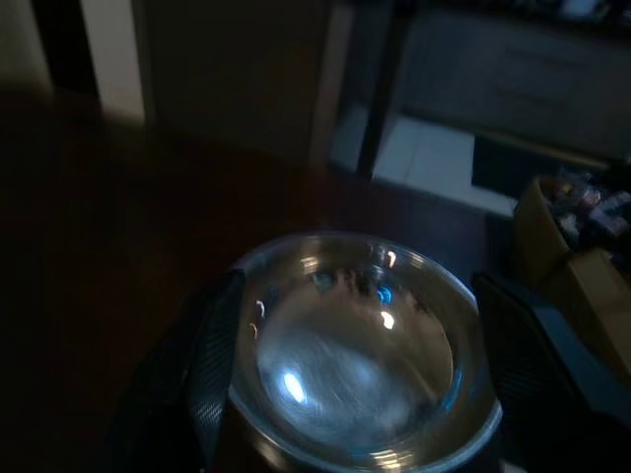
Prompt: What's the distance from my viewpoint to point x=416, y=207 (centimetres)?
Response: The depth is 46.3 cm.

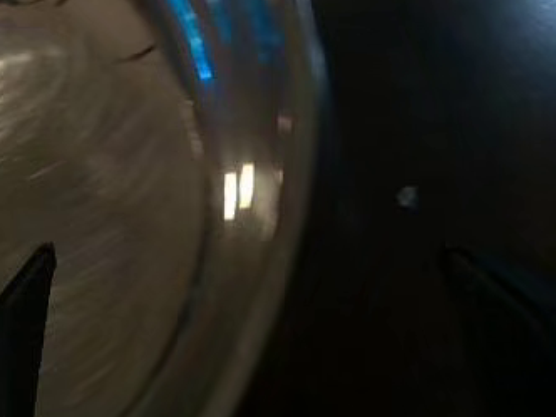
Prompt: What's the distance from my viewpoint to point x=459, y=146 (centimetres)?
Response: The depth is 13.5 cm.

